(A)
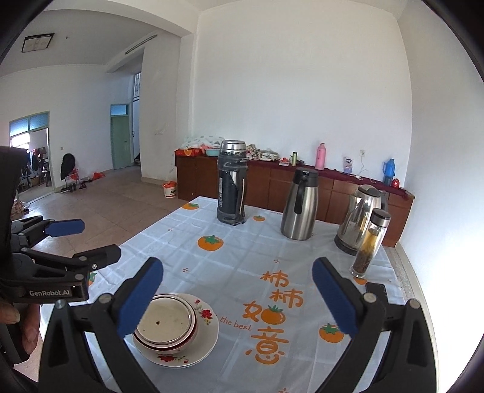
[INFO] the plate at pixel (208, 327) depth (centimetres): 30
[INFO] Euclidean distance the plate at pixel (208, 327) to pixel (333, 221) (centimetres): 229
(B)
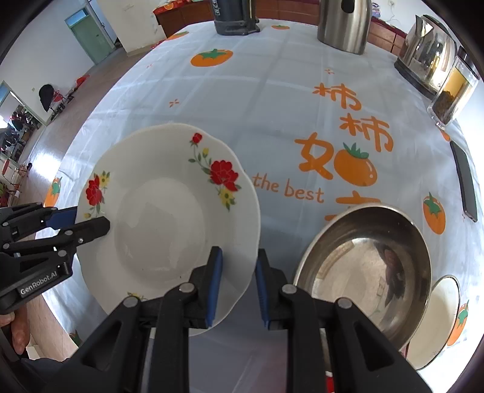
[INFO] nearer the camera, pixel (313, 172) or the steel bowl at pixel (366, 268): steel bowl at pixel (366, 268)
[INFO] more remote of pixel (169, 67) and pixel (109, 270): pixel (169, 67)
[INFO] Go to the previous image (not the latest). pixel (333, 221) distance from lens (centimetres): 218
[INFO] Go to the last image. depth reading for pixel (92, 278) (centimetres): 13
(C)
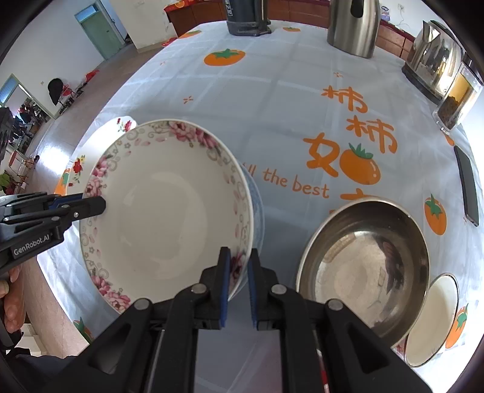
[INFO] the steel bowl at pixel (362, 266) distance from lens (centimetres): 14
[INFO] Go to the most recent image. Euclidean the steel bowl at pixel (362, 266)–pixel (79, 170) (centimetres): 43
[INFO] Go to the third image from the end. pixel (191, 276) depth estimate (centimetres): 47
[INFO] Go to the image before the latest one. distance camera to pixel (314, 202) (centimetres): 17
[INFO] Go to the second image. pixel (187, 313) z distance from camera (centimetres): 7
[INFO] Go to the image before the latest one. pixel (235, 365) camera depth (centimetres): 13
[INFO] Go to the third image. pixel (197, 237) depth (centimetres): 15
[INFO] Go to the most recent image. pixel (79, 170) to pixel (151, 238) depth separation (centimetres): 8
